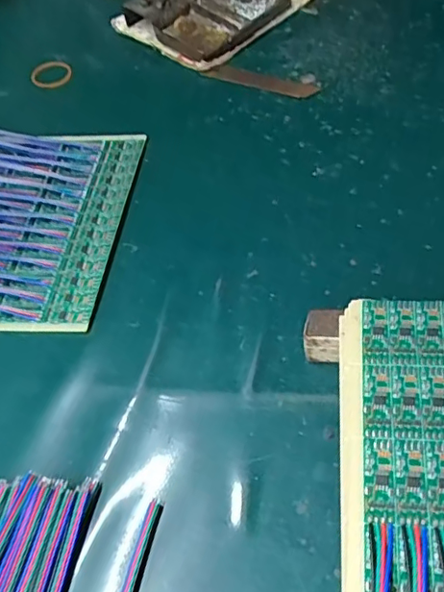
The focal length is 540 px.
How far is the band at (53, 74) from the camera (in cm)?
44.8
